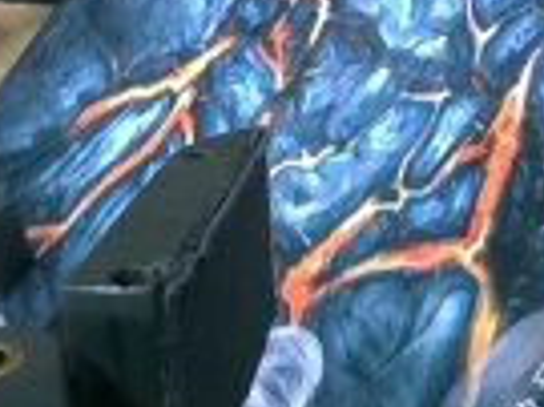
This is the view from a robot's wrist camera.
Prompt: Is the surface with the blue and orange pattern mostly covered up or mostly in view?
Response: mostly in view

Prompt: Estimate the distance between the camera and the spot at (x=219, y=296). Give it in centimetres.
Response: 8.2

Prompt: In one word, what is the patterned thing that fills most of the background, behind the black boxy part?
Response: mat

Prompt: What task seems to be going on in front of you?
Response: unclear, perhaps handling a black boxy object

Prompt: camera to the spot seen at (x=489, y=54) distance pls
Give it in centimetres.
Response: 12.3

